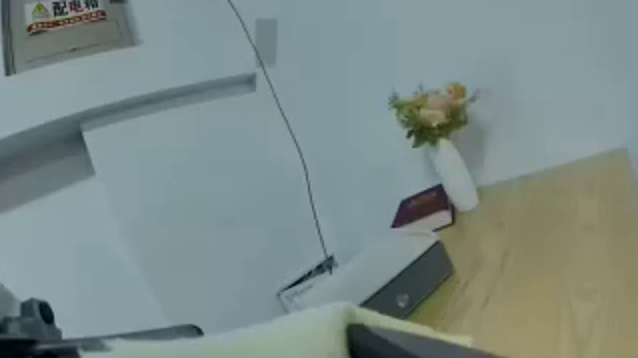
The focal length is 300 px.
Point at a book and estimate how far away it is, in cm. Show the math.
Pixel: (427, 211)
Edge pixels: (393, 227), (449, 202)
Size in pixels = √((449 − 393)² + (227 − 202)²) = 61 px
Real size ≈ 15.3 cm
Distance = focal length × real size ÷ size in pixels = 300 × 15.3 ÷ 61 = 75.2 cm
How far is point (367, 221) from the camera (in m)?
1.145
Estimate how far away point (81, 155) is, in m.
0.805
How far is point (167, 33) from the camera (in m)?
0.948
